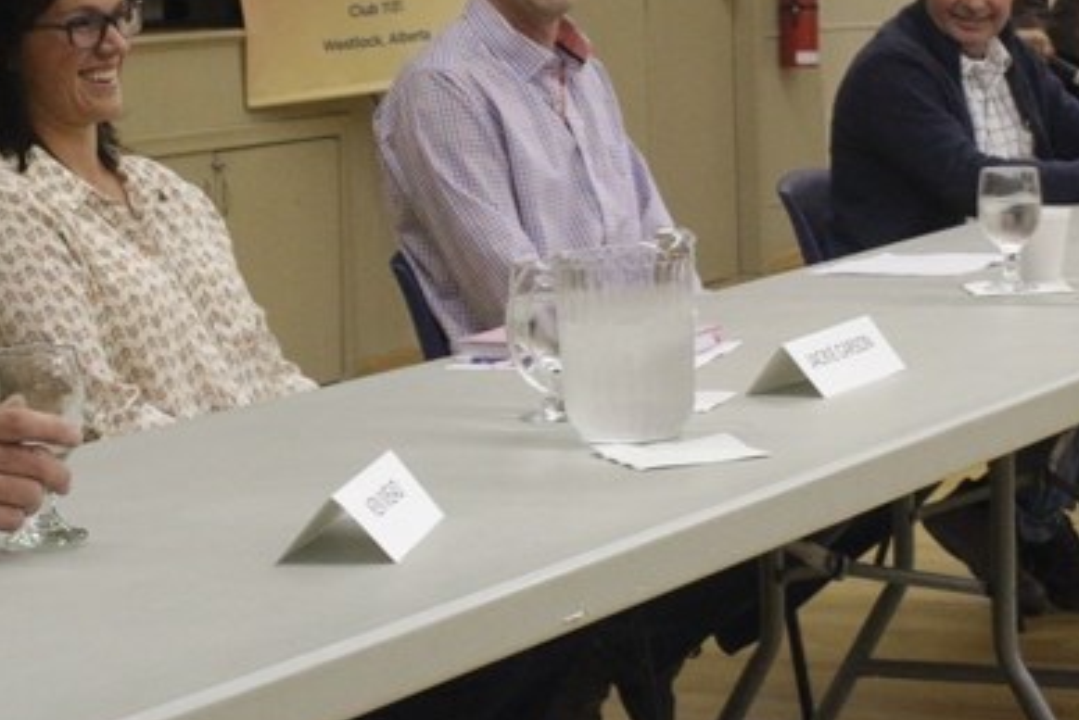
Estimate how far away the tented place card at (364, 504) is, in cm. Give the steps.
Endpoints: (280, 564), (402, 459)
Actual size ≈ 12.6 cm
Size in the image = √((402 - 280)² + (564 - 459)²) = 161 px
Focal length ≈ 2870 px
Depth = focal length × actual size / size in the image = 2870 × 12.6 / 161 = 224.6 cm
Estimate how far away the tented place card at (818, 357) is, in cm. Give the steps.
Endpoints: (749, 391), (892, 343)
Actual size ≈ 15.7 cm
Size in the image = √((892 - 749)² + (391 - 343)²) = 151 px
Depth = focal length × actual size / size in the image = 2870 × 15.7 / 151 = 298.4 cm
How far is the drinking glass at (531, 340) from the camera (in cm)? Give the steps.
Endpoints: (532, 258), (545, 421)
Actual size ≈ 16.2 cm
Size in the image = √((545 - 532)² + (421 - 258)²) = 164 px
Depth = focal length × actual size / size in the image = 2870 × 16.2 / 164 = 283.5 cm
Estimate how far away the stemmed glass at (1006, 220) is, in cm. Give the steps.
Endpoints: (1010, 162), (1010, 292)
Actual size ≈ 16.5 cm
Size in the image = 292 - 162 = 130 px
Depth = focal length × actual size / size in the image = 2870 × 16.5 / 130 = 364.3 cm
